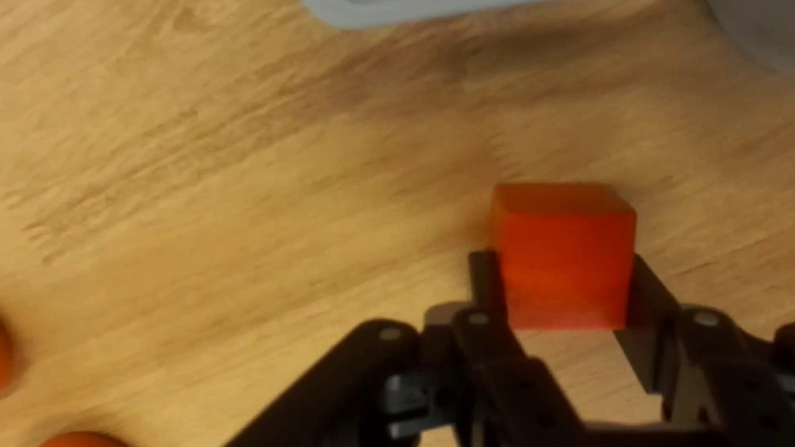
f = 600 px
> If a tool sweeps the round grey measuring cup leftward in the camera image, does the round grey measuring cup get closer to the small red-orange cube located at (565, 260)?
Yes.
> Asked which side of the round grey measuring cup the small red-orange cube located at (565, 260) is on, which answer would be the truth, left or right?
Left.
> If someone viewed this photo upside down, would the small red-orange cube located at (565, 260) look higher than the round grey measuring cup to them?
Yes.
